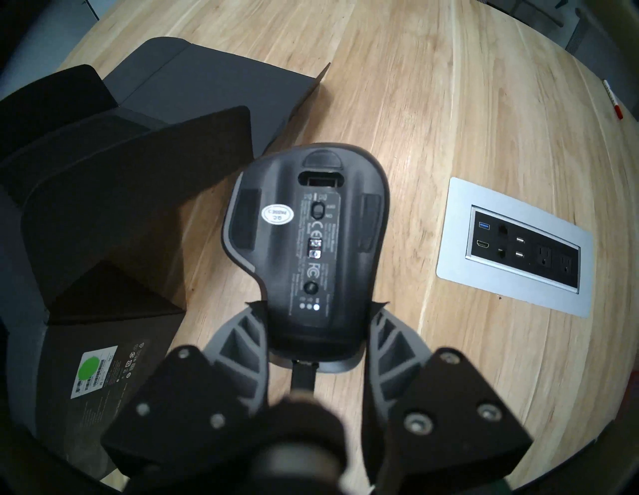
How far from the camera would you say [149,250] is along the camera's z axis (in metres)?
0.248

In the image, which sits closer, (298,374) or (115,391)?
(298,374)

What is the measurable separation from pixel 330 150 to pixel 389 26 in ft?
1.247

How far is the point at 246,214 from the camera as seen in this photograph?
0.115 meters

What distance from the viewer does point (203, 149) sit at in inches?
6.00

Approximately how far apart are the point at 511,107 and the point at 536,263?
0.753 feet

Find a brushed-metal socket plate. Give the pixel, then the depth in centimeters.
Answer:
(456, 238), 25.5 centimeters

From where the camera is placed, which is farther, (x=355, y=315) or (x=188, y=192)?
(x=188, y=192)

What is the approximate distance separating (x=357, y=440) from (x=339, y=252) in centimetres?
21.8

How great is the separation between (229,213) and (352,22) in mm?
401

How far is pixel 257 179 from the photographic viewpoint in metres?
0.118

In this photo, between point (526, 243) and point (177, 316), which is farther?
point (526, 243)

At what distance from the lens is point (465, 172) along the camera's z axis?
10.77 inches

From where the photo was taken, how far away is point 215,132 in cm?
15.5

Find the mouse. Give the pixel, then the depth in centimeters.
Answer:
(303, 241), 10.9 centimeters

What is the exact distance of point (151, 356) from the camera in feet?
0.647

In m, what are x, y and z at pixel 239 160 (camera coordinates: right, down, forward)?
(-0.068, -0.071, 0.209)

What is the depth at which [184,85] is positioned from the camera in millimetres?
285

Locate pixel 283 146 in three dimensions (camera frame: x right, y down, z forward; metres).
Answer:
(-0.038, -0.110, 0.277)
